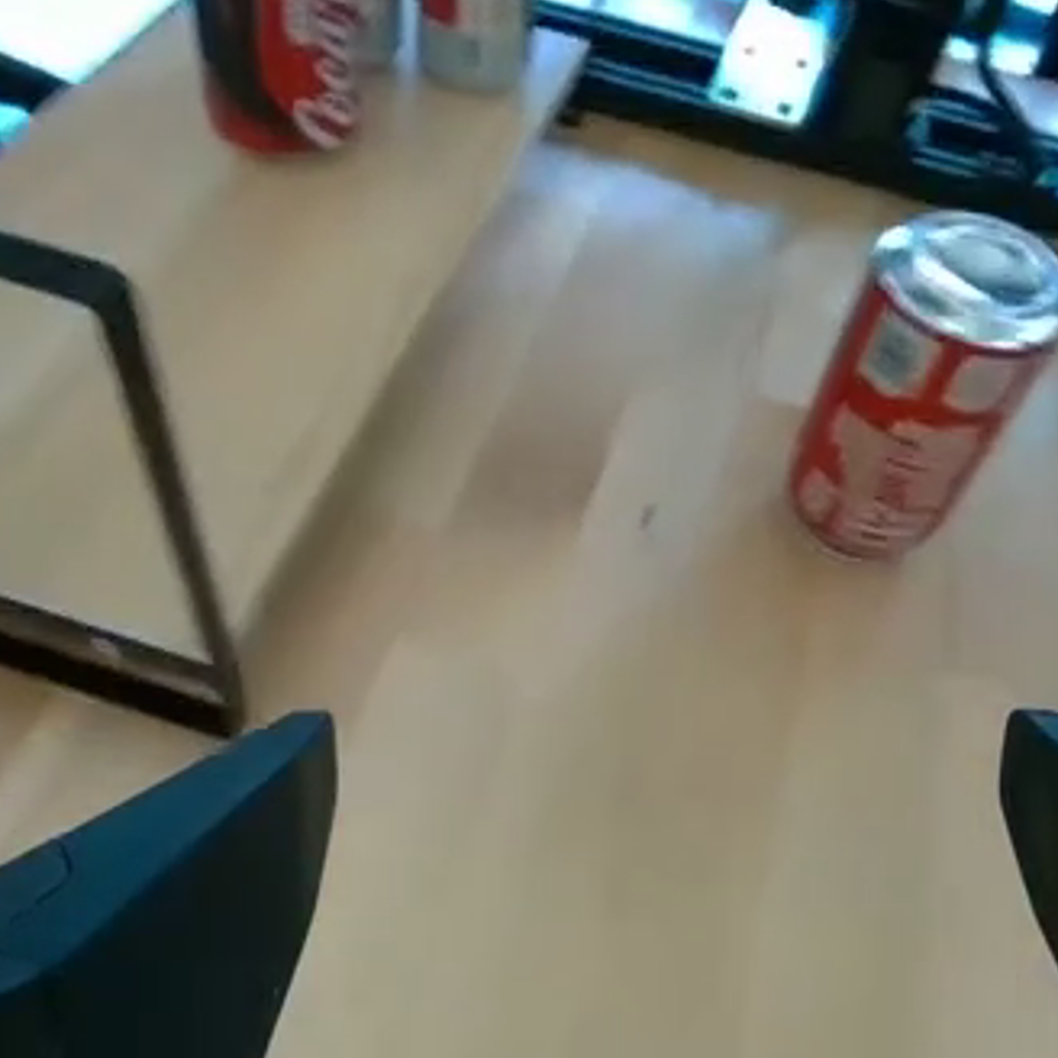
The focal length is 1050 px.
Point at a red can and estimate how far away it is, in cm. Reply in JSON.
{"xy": [920, 388], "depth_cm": 33.0}
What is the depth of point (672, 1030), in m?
0.296
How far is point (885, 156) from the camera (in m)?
0.558
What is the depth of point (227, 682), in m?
0.307
